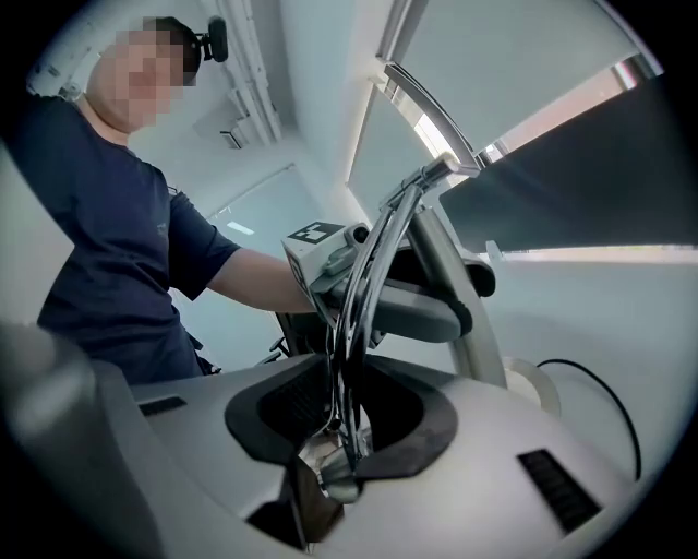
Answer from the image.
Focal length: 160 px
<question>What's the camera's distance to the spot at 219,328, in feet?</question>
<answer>6.1 ft</answer>
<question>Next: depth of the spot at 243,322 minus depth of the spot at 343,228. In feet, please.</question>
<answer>5.6 ft</answer>
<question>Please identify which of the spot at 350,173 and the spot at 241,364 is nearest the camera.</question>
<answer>The spot at 350,173</answer>
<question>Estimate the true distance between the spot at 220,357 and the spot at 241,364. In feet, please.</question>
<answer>1.1 ft</answer>
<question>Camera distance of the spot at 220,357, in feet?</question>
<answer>6.2 ft</answer>
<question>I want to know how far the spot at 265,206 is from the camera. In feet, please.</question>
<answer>6.1 ft</answer>
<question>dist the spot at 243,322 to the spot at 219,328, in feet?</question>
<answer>1.3 ft</answer>
